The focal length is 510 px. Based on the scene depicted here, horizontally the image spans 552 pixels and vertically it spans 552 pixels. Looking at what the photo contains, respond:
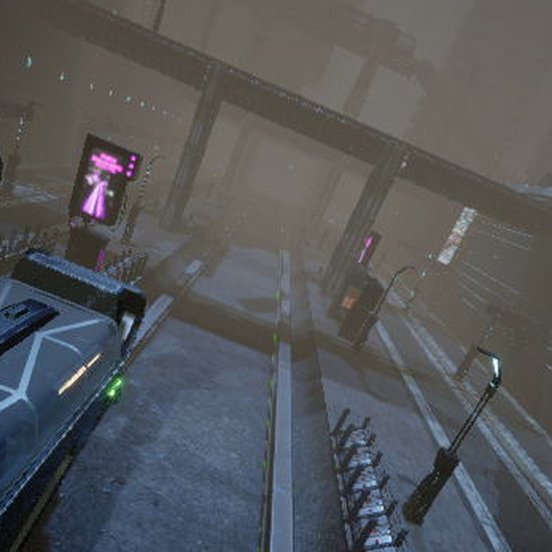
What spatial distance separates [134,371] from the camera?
19044 mm

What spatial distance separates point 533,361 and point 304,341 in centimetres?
1584

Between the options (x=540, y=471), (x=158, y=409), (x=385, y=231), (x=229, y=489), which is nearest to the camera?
(x=229, y=489)

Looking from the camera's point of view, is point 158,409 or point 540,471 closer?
point 158,409

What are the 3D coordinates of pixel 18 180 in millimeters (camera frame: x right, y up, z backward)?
(-17963, 6420, -35710)

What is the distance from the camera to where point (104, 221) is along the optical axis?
864 inches

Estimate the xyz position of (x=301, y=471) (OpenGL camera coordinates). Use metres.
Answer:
(0.85, -6.73, -16.68)

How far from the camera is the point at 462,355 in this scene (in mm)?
40283

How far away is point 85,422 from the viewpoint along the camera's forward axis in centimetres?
878

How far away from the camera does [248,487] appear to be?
15.0 metres

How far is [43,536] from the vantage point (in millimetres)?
10292

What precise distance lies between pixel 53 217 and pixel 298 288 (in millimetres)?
19727

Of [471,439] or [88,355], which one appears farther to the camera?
[471,439]

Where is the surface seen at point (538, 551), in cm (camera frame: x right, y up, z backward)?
(873, -920, -1628)

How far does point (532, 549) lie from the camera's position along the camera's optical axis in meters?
16.2

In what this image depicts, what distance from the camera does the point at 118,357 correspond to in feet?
33.5

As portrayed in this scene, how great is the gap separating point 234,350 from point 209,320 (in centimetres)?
338

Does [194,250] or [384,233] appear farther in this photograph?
[384,233]

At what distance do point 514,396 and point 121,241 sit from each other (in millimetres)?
27519

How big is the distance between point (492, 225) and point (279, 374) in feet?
113

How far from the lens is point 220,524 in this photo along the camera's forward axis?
42.5 ft

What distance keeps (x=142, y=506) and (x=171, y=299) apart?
1479 cm

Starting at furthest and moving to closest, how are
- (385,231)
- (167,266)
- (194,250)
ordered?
(385,231) > (194,250) > (167,266)
